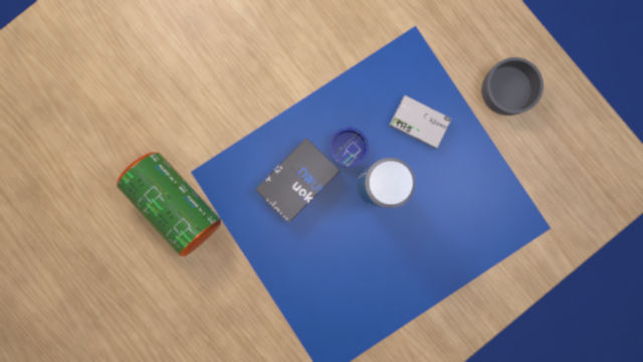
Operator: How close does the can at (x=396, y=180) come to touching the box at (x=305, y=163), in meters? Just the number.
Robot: 0.026
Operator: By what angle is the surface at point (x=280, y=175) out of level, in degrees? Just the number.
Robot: 0
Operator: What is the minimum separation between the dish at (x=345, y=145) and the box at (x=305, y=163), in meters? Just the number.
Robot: 0.005
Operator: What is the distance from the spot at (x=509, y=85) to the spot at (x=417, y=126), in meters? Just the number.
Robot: 0.136
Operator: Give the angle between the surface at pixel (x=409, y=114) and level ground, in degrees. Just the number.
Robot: 0
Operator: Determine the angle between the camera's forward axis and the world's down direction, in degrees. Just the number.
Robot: 2
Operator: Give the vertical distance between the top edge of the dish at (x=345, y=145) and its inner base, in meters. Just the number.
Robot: 0.013
